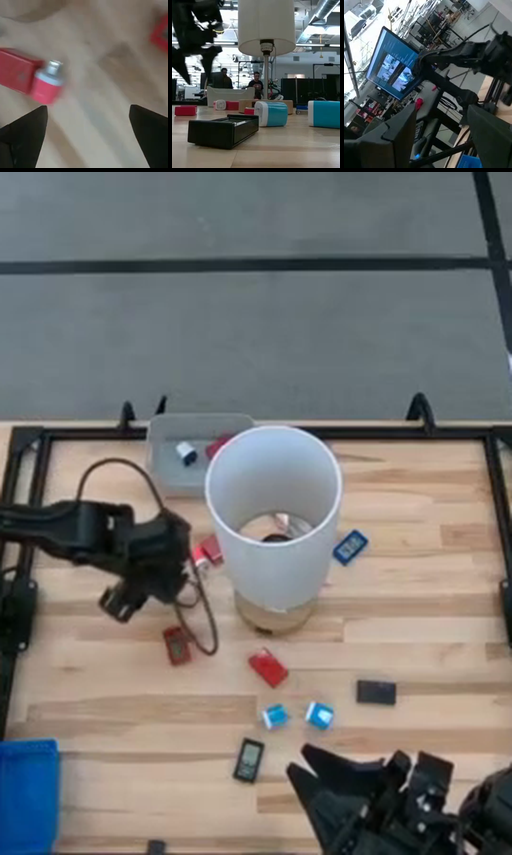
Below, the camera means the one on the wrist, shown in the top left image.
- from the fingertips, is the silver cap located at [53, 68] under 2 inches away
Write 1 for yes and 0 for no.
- 0
